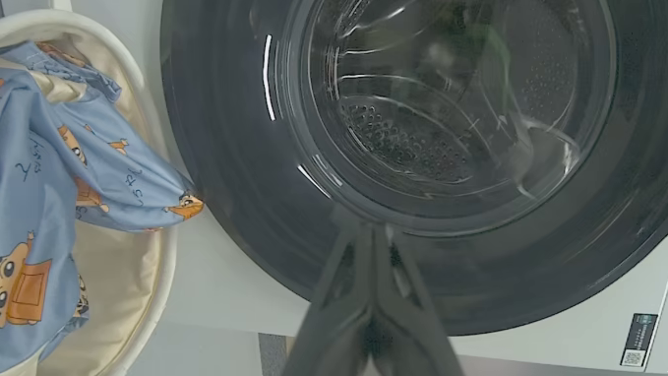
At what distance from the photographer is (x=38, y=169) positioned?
28.6 cm

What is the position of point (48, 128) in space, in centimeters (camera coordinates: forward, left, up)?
(29.4, 16.4, 3.5)

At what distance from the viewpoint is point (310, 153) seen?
486 mm

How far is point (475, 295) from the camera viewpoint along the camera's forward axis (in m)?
0.451

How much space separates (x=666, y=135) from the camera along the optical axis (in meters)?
0.377

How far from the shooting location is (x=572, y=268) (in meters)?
0.425

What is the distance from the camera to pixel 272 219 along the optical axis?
18.67 inches

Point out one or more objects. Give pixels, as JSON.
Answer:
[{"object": "glass", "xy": [447, 67]}]

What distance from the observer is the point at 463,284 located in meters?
0.460

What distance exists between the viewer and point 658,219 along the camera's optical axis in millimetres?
386

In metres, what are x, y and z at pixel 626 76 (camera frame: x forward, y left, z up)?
(0.396, -0.255, 0.098)
